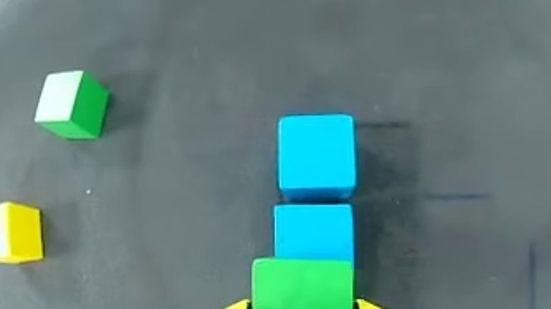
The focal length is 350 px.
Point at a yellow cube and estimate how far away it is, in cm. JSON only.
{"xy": [15, 232], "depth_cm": 13.7}
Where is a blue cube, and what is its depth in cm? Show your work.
Location: (316, 144)
Endpoints: (278, 156), (354, 156)
Size in pixels = 354 − 278 = 76 px
Real size ≈ 3.0 cm
Depth = focal length × real size / size in pixels = 350 × 3.0 / 76 = 13.8 cm
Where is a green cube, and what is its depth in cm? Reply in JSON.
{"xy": [301, 298], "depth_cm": 9.4}
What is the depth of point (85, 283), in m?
0.155
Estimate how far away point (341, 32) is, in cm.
18.0
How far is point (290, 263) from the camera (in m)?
0.096
